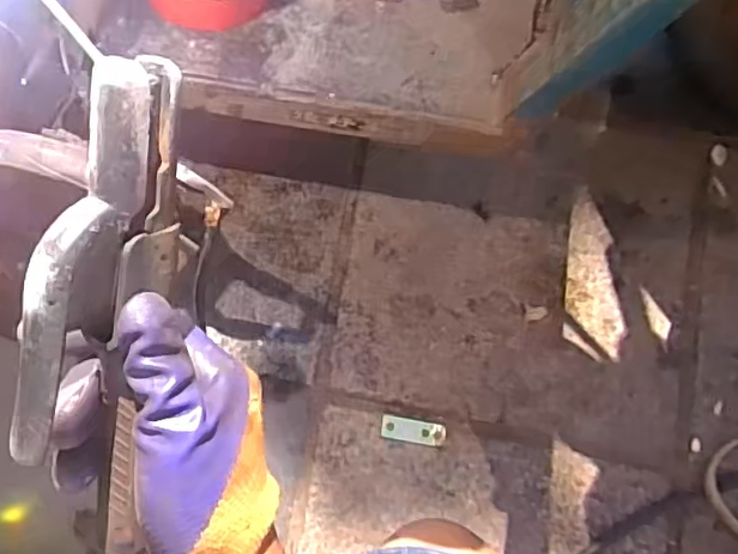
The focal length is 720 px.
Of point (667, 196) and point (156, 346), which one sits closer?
point (156, 346)

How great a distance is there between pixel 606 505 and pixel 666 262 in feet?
0.979

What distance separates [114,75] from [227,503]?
0.178 m

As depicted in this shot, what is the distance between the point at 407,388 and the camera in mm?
858

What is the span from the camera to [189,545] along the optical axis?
11.50 inches

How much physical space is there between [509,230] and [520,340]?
134mm

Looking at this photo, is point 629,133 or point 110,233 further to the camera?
point 629,133

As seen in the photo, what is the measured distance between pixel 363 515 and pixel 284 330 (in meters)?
0.224

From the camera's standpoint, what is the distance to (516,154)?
3.056ft

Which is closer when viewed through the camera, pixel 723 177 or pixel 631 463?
pixel 631 463

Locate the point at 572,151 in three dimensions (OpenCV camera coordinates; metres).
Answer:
(0.231, -0.147, 0.959)

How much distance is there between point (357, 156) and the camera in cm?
92.1

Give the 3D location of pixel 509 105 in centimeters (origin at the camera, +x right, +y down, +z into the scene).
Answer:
(10.9, -14.1, 65.9)

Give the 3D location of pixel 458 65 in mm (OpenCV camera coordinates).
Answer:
(69, -181, 672)

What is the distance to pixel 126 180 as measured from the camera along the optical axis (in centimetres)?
26.0

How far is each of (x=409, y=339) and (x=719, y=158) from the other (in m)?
0.445

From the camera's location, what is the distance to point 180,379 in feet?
0.937

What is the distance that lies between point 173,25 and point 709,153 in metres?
0.693

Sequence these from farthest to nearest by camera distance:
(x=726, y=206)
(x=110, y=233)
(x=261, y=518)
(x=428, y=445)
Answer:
(x=726, y=206) > (x=428, y=445) > (x=261, y=518) > (x=110, y=233)

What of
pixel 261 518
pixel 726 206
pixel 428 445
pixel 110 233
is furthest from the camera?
pixel 726 206

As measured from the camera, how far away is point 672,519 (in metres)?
0.870

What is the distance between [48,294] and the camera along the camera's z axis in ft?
0.819

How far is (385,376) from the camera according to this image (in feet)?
2.816
